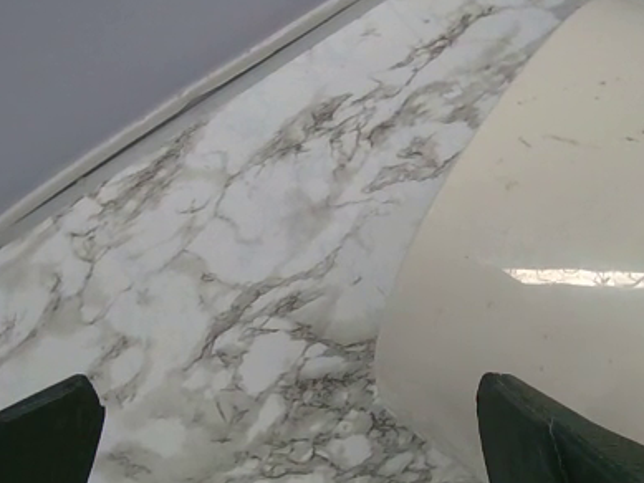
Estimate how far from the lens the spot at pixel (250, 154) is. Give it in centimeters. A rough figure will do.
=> About 59 cm
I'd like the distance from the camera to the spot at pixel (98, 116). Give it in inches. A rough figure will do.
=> About 25 in
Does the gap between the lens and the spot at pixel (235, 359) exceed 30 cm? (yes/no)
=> Yes
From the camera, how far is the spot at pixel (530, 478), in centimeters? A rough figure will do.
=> About 11 cm
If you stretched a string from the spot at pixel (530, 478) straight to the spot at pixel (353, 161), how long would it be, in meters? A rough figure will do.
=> About 0.45 m
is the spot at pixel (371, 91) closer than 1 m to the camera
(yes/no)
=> Yes
